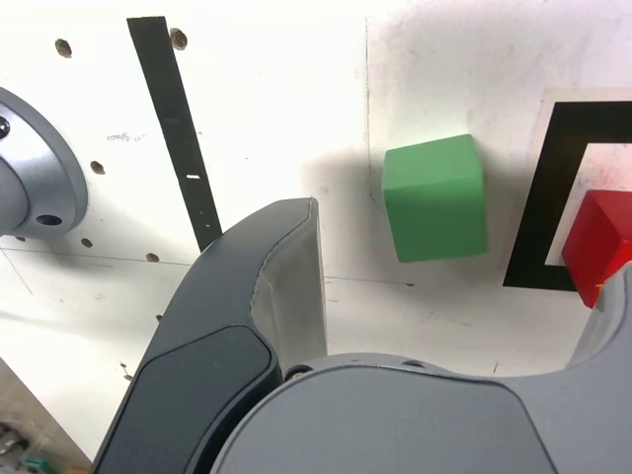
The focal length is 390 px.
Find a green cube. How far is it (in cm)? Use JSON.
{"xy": [434, 197], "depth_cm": 15.6}
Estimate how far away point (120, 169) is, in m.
0.230
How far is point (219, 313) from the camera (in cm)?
7.9
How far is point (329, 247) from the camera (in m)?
0.234
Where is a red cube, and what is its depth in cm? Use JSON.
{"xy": [601, 242], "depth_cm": 16.5}
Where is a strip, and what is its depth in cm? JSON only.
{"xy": [179, 138], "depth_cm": 21.0}
